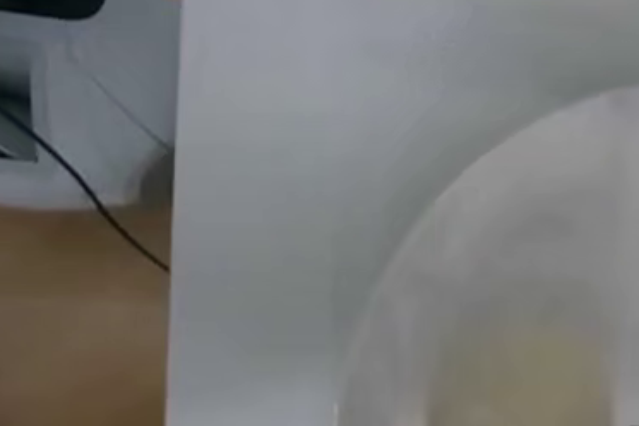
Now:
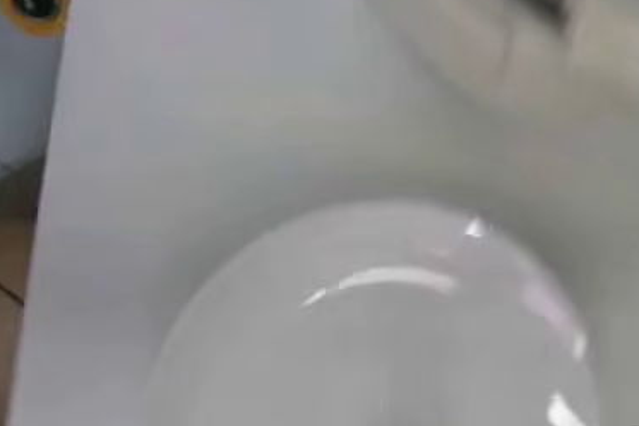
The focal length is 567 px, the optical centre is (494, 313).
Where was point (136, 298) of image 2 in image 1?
[312, 267]
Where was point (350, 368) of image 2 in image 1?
[615, 358]
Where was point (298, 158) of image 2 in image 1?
[525, 36]
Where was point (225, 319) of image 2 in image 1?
[439, 291]
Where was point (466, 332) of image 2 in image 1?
out of view
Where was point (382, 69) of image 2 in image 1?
out of view
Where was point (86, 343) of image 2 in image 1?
[253, 335]
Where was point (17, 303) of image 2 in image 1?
hidden
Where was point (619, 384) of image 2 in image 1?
out of view
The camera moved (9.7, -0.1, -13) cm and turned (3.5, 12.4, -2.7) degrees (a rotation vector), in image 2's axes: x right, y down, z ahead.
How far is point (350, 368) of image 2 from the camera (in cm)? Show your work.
In image 1: (615, 358)
Lens distortion: small
Corrected for the turn = (615, 358) rotated by (-3.5, -12.4, 2.7) degrees = (488, 395)
Shift in x = 488 - 350 = 138 px
Pixels from centre = 488 - 494 = -6 px
Depth = (focal length * move right - pixels from centre * move ahead) / shift = (567 * 9.7 - (-6) * (-13)) / 138 = (5499.9 - 78) / 138 = 5421.9 / 138 = 39.3 cm
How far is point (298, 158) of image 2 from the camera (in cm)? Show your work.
In image 1: (525, 36)
Lens distortion: small
Corrected for the turn = (525, 36) rotated by (-3.5, -12.4, 2.7) degrees = (414, 74)
Shift in x = 414 - 298 = 116 px
Pixels from centre = 414 - 494 = -80 px
Depth = (focal length * move right - pixels from centre * move ahead) / shift = (567 * 9.7 - (-80) * (-13)) / 116 = (5499.9 - 1040) / 116 = 4459.9 / 116 = 38.4 cm
